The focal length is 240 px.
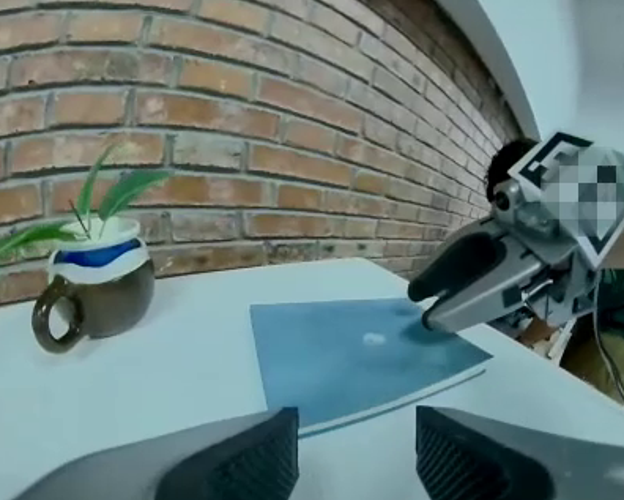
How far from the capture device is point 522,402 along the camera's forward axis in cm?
13.5

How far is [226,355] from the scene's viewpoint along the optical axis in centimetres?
18.4

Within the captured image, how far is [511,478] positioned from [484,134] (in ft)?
3.75

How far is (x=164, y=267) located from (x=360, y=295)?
0.33 meters

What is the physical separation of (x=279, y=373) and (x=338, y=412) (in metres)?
0.05

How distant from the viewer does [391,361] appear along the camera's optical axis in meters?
0.18

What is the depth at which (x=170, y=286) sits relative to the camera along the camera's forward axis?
0.28 meters

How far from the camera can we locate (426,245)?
31.79 inches

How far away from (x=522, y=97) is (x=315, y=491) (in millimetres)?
1231

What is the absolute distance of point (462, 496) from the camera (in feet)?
0.13

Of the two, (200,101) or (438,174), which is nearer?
(200,101)

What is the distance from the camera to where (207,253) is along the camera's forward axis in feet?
1.39

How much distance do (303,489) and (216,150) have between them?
43.2cm

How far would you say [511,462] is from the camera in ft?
0.10

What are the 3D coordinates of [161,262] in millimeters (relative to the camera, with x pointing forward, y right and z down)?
(384, -253, 14)

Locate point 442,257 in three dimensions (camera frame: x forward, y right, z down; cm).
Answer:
(20.7, 12.4, 0.5)

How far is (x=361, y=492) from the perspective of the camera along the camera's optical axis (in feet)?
0.28

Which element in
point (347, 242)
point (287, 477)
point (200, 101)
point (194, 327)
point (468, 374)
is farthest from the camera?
point (347, 242)

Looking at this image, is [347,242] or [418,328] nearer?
[418,328]

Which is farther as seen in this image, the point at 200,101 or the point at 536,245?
the point at 200,101

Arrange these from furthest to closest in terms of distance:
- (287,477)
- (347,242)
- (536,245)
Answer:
(347,242)
(536,245)
(287,477)

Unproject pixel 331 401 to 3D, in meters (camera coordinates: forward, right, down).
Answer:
(0.139, 0.010, 0.101)

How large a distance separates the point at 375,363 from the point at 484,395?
108mm
